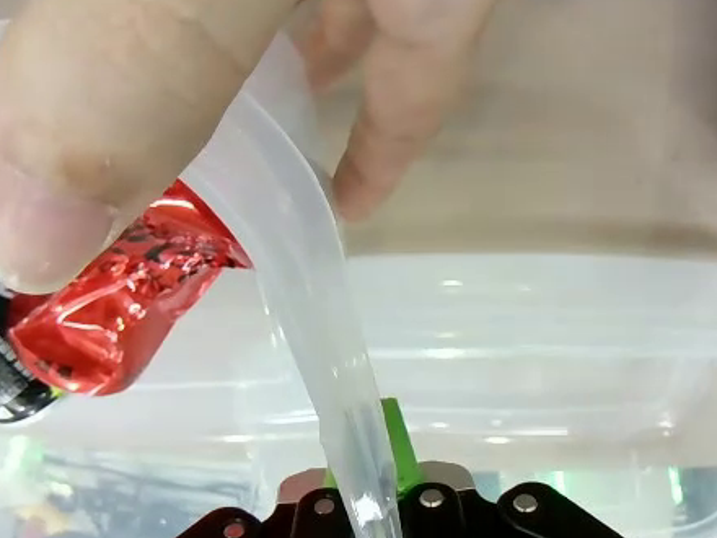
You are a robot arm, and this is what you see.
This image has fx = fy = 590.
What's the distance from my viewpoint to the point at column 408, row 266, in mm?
342 millimetres.
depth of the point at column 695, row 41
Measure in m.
0.245 metres.
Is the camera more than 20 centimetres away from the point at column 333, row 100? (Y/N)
Y.
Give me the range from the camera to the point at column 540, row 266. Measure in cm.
33.3 centimetres.
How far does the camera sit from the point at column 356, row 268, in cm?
34.4 centimetres.
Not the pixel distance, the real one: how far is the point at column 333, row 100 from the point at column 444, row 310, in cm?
14.1 centimetres.
